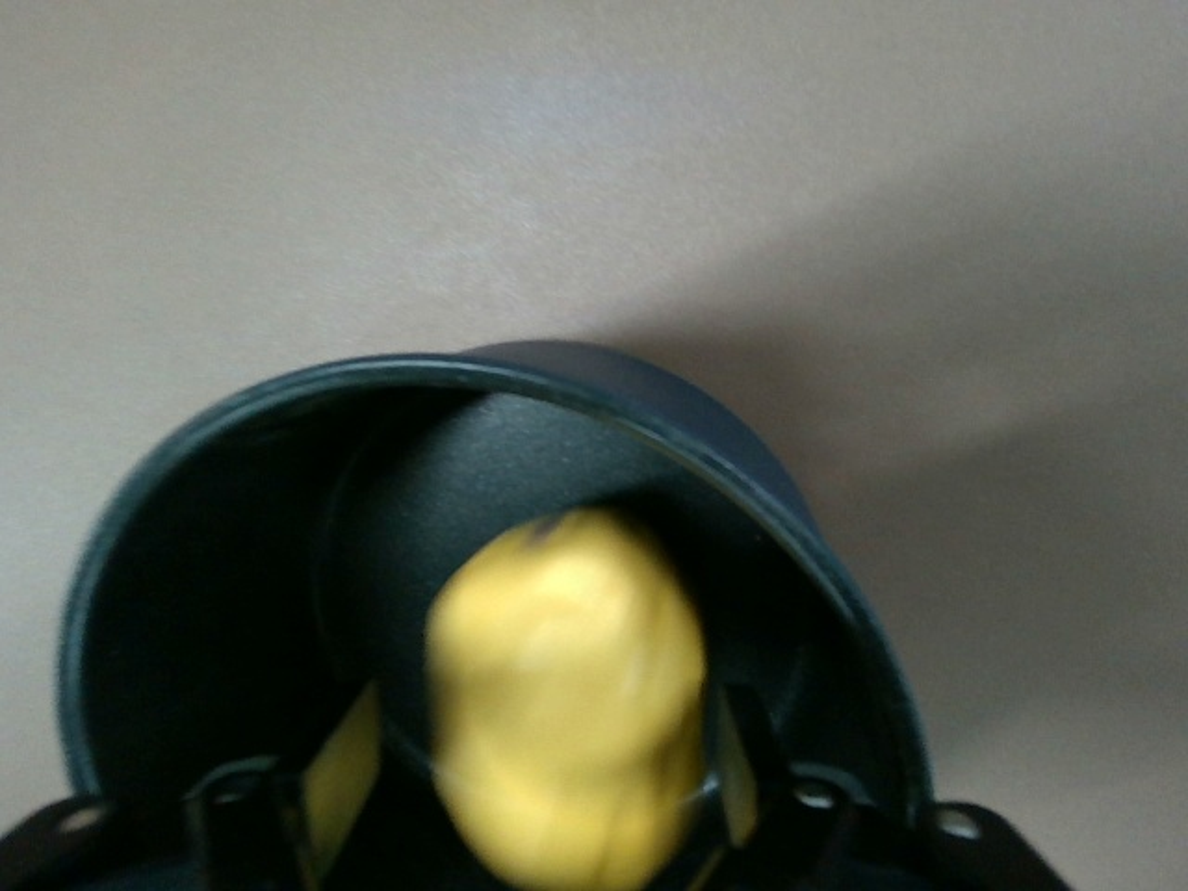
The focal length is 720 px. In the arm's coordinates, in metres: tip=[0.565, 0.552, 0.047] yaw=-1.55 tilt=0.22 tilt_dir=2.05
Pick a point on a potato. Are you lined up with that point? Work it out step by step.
Potato: pixel (567, 724)
Where the gripper would land: (551, 709)
Offset right in the image: about 0.007 m
Offset up in the image: about 0.005 m (measured parallel to the ground, though from here the point appears below the landing spot)
Image right, in the arm's axes = (cos(yaw), sin(yaw)) = (cos(-1.55), sin(-1.55)) = (0.021, -1.000)
Image up, in the arm's axes = (-sin(yaw), cos(yaw)) = (1.000, 0.021)
Move = offset right * image right + offset up * image up = 0.007 * (0.021, -1.000) + 0.005 * (1.000, 0.021) = (0.005, -0.007) m
Goal = tip + move = (0.565, 0.552) + (0.005, -0.007) = (0.570, 0.545) m
Distance to move = sqrt(0.005^2 + (-0.007)^2) = 0.009 m
Lined up (within 0.02 m)? 0.009 < 0.02, so yes
